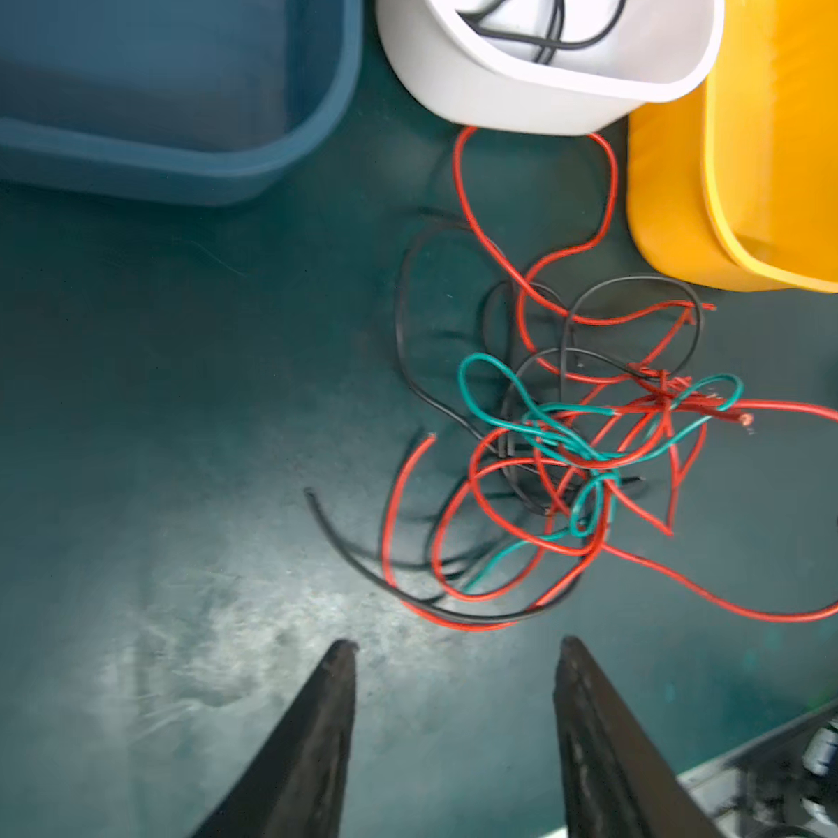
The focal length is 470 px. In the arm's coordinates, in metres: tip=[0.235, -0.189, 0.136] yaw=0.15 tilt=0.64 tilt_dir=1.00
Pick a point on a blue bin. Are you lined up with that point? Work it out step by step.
Blue bin: at (151, 100)
Going straight down, the gripper lands at: (318, 527)
Gap right in the image ≈ -0.063 m
Gap up in the image ≈ 0.159 m
Image right, in the arm's axes = (cos(yaw), sin(yaw)) = (cos(0.15), sin(0.15)) = (0.989, 0.149)
Image up, in the arm's axes = (-sin(yaw), cos(yaw)) = (-0.149, 0.989)
Move = gap right · image right + gap up · image up = -0.063 · (0.989, 0.149) + 0.159 · (-0.149, 0.989) = (-0.086, 0.148) m
Target = tip + move = (0.235, -0.189) + (-0.086, 0.148) = (0.149, -0.041) m
Distance to move = √((-0.086)² + 0.148²) = 0.171 m
Lined up (within 0.02 m)? 0.171 ≥ 0.02, so no
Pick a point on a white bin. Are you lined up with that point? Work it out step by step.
White bin: at (478, 79)
Going straight down, the gripper lands at: (318, 527)
Gap right in the image ≈ 0.054 m
Gap up in the image ≈ 0.174 m
Image right, in the arm's axes = (cos(yaw), sin(yaw)) = (cos(0.15), sin(0.15)) = (0.989, 0.149)
Image up, in the arm's axes = (-sin(yaw), cos(yaw)) = (-0.149, 0.989)
Move = gap right · image right + gap up · image up = 0.054 · (0.989, 0.149) + 0.174 · (-0.149, 0.989) = (0.027, 0.180) m
Target = tip + move = (0.235, -0.189) + (0.027, 0.180) = (0.262, -0.009) m
Distance to move = √(0.027² + 0.180²) = 0.182 m
Lined up (within 0.02 m)? 0.182 ≥ 0.02, so no
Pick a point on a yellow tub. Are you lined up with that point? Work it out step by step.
Yellow tub: at (752, 158)
Going straight down, the gripper lands at: (318, 527)
Gap right in the image ≈ 0.309 m
Gap up in the image ≈ 0.218 m
Image right, in the arm's axes = (cos(yaw), sin(yaw)) = (cos(0.15), sin(0.15)) = (0.989, 0.149)
Image up, in the arm's axes = (-sin(yaw), cos(yaw)) = (-0.149, 0.989)
Move = gap right · image right + gap up · image up = 0.309 · (0.989, 0.149) + 0.218 · (-0.149, 0.989) = (0.273, 0.262) m
Target = tip + move = (0.235, -0.189) + (0.273, 0.262) = (0.508, 0.073) m
Distance to move = √(0.273² + 0.262²) = 0.378 m
Lined up (within 0.02 m)? 0.378 ≥ 0.02, so no
